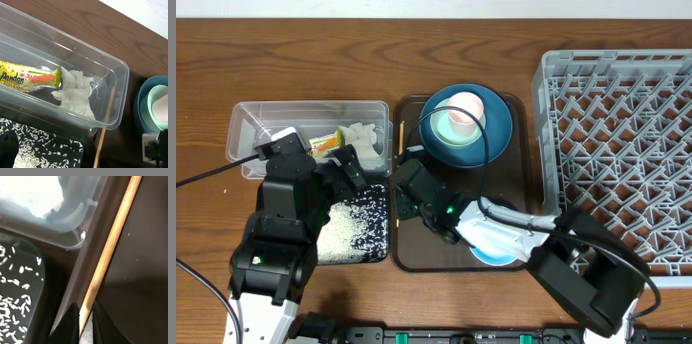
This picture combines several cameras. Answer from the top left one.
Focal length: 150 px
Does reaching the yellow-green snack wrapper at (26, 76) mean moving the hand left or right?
left
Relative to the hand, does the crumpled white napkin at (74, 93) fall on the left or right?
left
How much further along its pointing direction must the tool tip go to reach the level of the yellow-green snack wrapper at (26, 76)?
20.9 centimetres
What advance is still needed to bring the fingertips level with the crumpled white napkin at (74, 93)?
18.5 centimetres
